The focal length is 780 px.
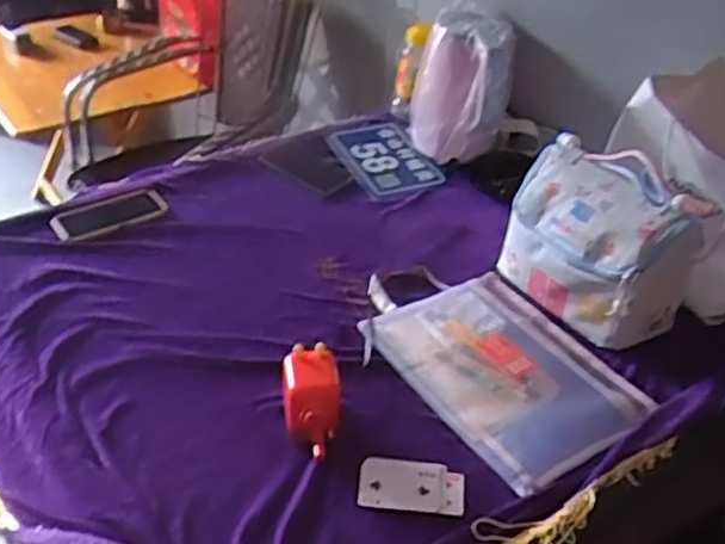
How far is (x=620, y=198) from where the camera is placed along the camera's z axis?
0.98 meters

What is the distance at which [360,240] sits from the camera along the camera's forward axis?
1.23 metres

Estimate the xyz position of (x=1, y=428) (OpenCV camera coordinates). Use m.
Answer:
(-0.425, 0.185, 0.915)

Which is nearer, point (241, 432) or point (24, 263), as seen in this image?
point (241, 432)

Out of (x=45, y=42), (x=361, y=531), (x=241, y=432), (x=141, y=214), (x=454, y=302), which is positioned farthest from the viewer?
(x=45, y=42)

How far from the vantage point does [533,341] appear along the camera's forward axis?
1.03 metres

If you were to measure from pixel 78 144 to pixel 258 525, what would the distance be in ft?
4.90

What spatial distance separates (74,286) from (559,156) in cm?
69.2

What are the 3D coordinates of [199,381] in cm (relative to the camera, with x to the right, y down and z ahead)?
(-20.0, 13.4, 96.0)

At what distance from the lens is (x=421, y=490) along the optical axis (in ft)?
2.82

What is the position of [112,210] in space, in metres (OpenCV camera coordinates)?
(-0.401, -0.098, 1.249)

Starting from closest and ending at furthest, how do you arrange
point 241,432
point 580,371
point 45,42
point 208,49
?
point 241,432
point 580,371
point 208,49
point 45,42

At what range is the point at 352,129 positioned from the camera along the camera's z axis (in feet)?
4.86

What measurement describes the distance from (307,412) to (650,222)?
1.541ft

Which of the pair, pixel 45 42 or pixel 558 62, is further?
pixel 45 42

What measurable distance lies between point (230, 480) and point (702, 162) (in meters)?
0.69

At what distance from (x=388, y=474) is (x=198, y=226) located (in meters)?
0.54

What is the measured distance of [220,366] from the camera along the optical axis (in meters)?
0.99

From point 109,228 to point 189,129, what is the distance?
1034mm

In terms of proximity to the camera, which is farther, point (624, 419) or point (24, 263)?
point (24, 263)

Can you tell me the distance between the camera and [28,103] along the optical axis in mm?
1994

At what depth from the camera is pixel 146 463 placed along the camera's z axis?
0.86 metres

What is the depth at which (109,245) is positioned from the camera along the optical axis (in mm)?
1184
